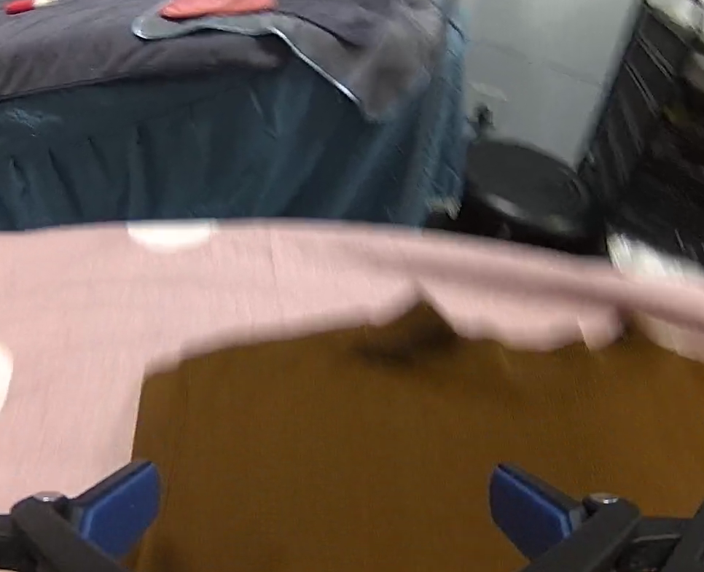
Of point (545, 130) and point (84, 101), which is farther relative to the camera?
point (545, 130)

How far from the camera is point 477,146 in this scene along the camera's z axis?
41.75 inches

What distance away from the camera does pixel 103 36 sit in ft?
2.041

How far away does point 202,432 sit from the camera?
23.2 cm

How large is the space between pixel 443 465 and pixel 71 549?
19.6cm

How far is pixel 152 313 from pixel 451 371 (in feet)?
0.558

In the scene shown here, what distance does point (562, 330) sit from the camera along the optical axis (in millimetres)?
320

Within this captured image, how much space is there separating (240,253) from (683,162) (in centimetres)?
79.4

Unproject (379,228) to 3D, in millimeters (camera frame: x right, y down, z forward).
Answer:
(42, -89, 842)

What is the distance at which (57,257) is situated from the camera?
12.73 inches

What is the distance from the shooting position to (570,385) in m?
0.284

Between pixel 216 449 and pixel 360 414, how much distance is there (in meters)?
0.071

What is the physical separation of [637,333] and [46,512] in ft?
1.092

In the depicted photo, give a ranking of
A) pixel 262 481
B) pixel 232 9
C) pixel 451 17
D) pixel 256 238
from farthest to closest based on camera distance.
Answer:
pixel 451 17 > pixel 232 9 > pixel 256 238 > pixel 262 481

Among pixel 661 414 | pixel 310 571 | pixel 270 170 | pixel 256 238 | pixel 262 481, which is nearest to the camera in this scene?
pixel 310 571

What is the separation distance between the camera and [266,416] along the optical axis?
0.247 metres

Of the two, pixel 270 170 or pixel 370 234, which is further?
pixel 270 170

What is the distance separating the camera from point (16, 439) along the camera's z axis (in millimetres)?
221

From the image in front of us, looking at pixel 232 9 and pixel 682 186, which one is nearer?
pixel 232 9

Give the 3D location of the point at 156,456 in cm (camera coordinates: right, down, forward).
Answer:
(-8.4, 7.3, 21.7)

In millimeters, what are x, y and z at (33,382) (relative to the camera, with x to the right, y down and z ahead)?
(-166, 48, 247)

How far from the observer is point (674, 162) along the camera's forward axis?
79.4 cm

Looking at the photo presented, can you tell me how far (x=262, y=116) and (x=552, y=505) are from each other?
62.3 centimetres
